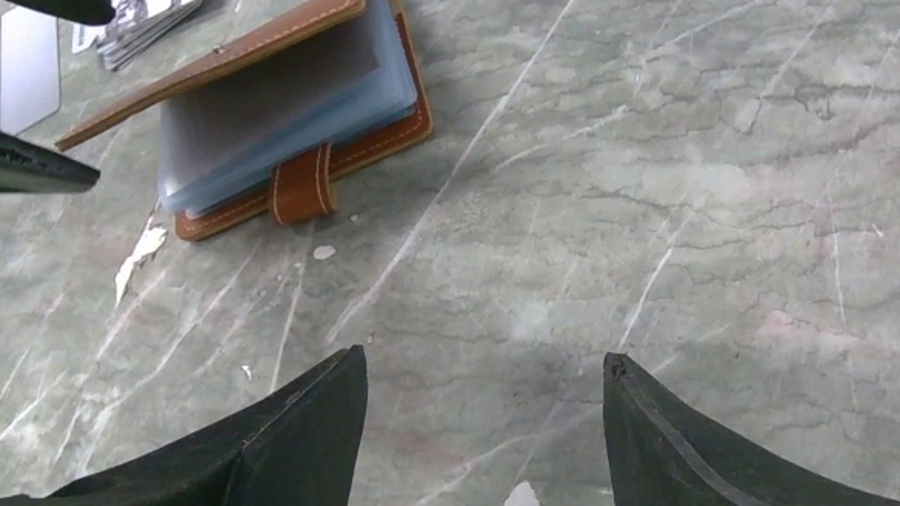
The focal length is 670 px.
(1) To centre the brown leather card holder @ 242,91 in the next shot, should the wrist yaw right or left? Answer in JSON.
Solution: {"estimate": "left"}
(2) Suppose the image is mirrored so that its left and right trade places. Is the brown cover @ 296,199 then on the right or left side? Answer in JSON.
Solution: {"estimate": "right"}
